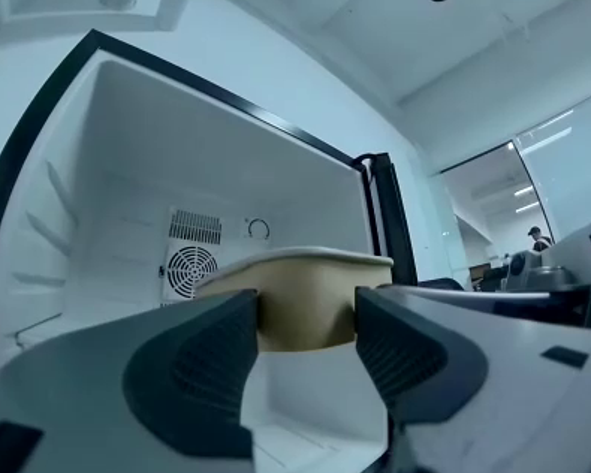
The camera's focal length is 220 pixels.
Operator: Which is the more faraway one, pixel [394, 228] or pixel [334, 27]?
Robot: Pixel [334, 27].
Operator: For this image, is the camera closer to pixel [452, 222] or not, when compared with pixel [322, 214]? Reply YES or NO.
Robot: NO.
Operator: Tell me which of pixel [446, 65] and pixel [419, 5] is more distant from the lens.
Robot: Pixel [446, 65].
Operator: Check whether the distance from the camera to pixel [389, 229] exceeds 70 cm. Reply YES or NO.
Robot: NO.
